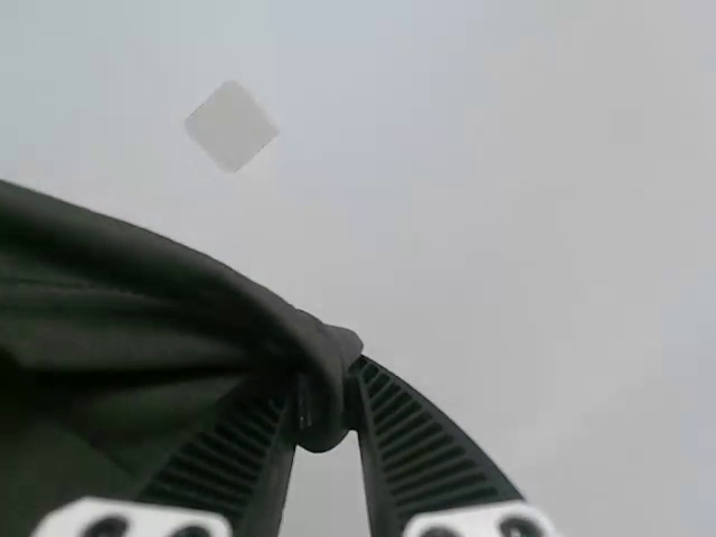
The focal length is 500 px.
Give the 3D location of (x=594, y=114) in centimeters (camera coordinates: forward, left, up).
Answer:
(33.9, -15.1, 10.3)

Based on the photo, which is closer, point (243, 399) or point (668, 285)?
point (243, 399)

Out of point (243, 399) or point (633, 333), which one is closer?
point (243, 399)

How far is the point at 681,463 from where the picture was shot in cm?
39.0

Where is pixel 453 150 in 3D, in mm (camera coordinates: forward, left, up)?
(343, -57, 81)

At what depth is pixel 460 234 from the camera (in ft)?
1.157

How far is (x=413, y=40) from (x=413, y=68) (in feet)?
0.058

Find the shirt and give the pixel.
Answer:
(134, 324)

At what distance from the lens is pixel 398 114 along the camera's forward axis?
33.8 centimetres

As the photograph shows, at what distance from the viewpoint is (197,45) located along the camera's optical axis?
333mm

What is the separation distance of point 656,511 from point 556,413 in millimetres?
121

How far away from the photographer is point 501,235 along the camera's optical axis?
353 millimetres

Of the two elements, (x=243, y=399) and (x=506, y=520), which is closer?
(x=506, y=520)

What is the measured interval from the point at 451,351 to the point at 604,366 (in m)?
0.114

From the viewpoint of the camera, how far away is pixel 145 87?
0.335 m

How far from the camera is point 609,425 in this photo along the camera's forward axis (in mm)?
383

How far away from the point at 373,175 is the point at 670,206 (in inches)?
8.12

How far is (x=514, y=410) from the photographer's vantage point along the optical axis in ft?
1.246
